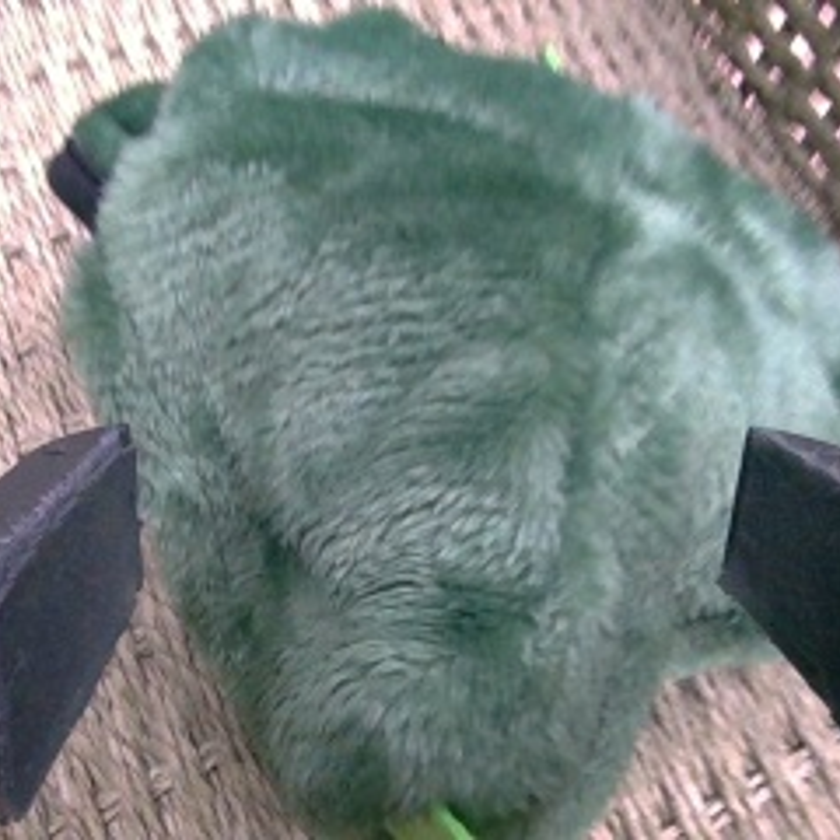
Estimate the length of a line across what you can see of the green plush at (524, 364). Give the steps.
Physical size ≈ 12.7 cm
Opposite edges: (162, 559), (804, 215)
Size in pixels = √((804 - 162)² + (559 - 215)²) = 728 px
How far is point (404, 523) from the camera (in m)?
0.101
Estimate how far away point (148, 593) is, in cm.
16.4
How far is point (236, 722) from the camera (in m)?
0.157
